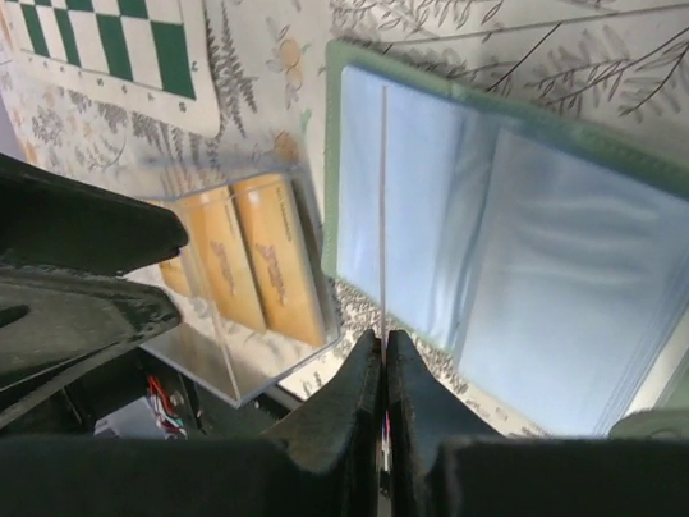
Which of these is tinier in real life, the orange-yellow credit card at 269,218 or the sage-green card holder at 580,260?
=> the orange-yellow credit card
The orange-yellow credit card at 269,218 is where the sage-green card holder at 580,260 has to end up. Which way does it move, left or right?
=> left
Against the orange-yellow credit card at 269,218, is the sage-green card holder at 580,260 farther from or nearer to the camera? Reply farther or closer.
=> closer
